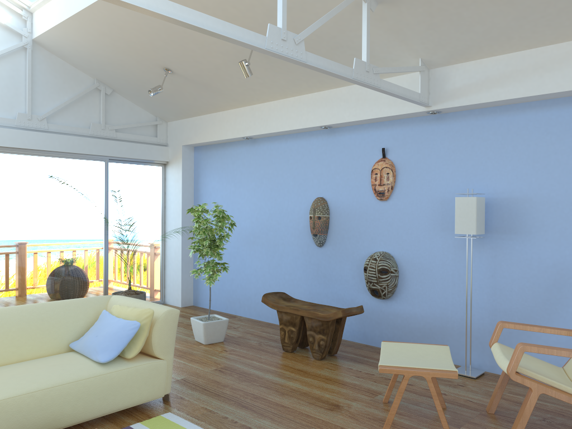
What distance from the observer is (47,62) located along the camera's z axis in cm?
580

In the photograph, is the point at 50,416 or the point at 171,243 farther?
the point at 171,243

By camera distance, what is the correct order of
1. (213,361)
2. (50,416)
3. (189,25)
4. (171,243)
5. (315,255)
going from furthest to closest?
(171,243) > (315,255) > (213,361) > (50,416) > (189,25)

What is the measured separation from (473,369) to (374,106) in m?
2.46

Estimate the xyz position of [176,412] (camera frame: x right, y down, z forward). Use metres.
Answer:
(-0.72, 1.30, 3.25)

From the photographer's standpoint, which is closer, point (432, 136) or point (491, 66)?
point (491, 66)

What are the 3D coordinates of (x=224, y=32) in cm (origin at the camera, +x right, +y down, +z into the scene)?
(-32, -95, 259)

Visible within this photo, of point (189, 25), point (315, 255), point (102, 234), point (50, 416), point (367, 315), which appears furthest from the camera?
point (102, 234)

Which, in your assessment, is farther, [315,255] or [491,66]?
[315,255]

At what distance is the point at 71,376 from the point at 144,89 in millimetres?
4081

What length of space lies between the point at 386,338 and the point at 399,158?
5.66 ft

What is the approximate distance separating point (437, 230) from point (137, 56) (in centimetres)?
362

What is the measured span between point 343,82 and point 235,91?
136 cm

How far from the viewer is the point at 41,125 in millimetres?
5706

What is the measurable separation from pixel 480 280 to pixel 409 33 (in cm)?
210

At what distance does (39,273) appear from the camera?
5.74 metres

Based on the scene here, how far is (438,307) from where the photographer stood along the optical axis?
14.5 feet

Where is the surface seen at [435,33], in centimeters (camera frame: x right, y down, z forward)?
(115, -139, 380)

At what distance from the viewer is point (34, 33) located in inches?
219

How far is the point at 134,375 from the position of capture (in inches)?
124

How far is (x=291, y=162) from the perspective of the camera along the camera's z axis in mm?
5617

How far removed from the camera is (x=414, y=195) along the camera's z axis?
4.58 meters

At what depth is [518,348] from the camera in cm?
272
